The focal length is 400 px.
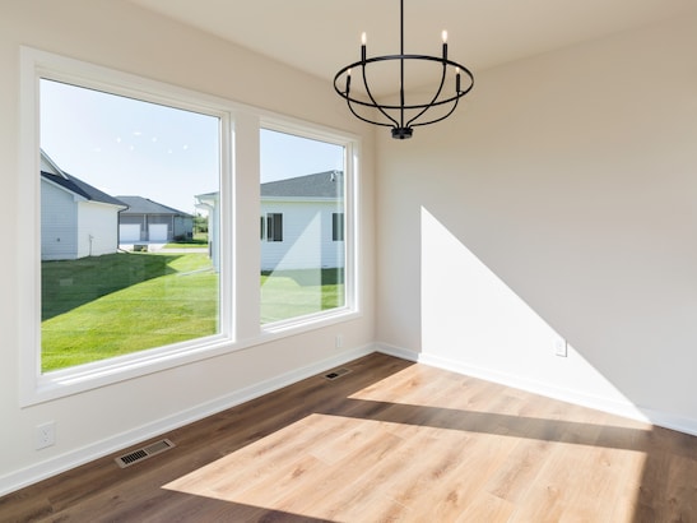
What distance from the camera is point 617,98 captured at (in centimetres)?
289

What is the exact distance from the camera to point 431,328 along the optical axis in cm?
417

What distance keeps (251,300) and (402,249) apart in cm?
177

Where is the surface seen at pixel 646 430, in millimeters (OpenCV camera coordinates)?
(2099, 1188, 2737)

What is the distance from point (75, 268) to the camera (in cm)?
267

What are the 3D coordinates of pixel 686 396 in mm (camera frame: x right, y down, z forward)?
(2352, 936, 2697)

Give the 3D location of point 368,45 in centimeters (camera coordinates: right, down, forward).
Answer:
(17, -170, 317)

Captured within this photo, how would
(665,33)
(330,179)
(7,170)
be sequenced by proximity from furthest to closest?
(330,179)
(665,33)
(7,170)

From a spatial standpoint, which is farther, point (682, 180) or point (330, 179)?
point (330, 179)

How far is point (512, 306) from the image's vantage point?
352 centimetres

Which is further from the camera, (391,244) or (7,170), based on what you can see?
(391,244)

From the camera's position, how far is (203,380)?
3.13 m

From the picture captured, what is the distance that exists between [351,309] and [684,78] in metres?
3.42

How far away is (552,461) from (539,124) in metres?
2.55

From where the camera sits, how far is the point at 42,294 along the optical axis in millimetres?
2518

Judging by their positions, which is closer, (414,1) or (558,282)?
(414,1)

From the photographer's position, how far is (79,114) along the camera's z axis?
8.64ft

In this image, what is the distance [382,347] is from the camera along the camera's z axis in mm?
4631

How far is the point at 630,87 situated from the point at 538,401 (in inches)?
98.2

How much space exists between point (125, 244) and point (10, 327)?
834 mm

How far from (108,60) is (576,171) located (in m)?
3.40

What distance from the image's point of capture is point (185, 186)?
316 centimetres

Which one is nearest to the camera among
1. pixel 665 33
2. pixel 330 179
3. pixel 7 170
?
pixel 7 170
